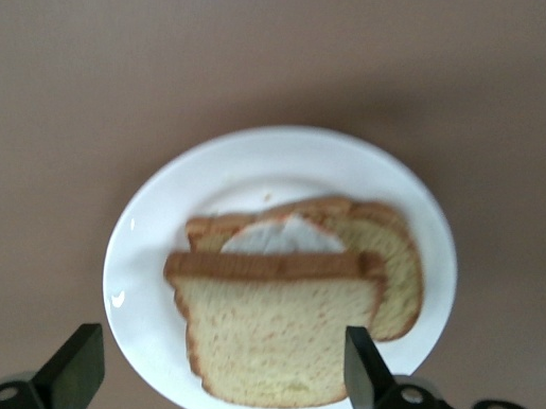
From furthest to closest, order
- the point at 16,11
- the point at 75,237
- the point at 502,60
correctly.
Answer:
the point at 75,237 > the point at 502,60 > the point at 16,11

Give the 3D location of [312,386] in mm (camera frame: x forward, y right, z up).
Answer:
(267, 25, -116)

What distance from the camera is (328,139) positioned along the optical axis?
9.08 inches

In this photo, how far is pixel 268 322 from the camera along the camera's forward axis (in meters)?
0.25

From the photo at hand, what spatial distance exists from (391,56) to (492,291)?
7.59 inches

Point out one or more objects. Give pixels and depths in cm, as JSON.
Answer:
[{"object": "egg slice", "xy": [284, 237], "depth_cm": 25.3}, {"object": "plate", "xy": [141, 282], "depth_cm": 26.6}]

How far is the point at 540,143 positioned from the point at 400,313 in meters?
0.14

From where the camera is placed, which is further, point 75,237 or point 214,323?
point 75,237

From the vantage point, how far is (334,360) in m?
0.26

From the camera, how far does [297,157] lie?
0.24m

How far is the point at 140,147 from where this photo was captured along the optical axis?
25.9 centimetres

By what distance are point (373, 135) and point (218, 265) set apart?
128 millimetres

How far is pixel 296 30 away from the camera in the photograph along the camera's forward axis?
0.783 feet

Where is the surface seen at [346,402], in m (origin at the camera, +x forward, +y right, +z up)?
(0.280, 0.048, -0.132)

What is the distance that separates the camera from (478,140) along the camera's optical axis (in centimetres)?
27.0

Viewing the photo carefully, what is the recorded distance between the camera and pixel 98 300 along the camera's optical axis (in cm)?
30.1

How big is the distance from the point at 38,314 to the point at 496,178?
0.34 m

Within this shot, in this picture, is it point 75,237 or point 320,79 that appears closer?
point 320,79
